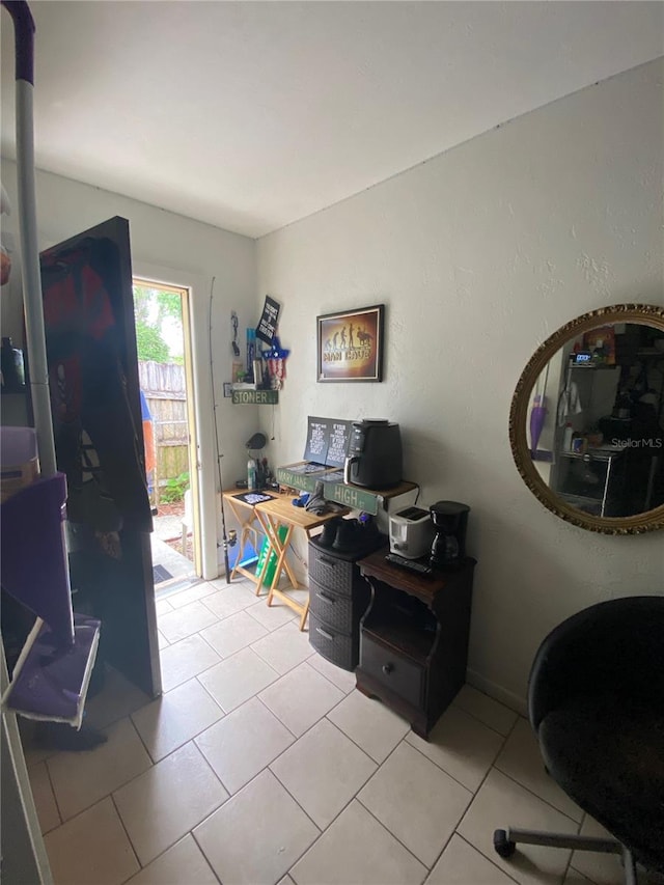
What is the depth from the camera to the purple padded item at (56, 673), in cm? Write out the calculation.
Edge pixels: (78, 617), (56, 723)
Real size parallel to the image plane ≈ 19.0 cm
Apparent size = √((78 − 56)² + (723 − 617)²) = 108 px
Focal length ≈ 370 px
Depth = focal length × real size / apparent size = 370 × 19.0 / 108 = 65.1 cm
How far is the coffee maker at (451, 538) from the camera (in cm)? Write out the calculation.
Edge pixels: (449, 501), (449, 566)
Real size parallel to the image plane ≈ 29.2 cm
Apparent size = 566 − 501 = 65 px
Depth = focal length × real size / apparent size = 370 × 29.2 / 65 = 166.2 cm
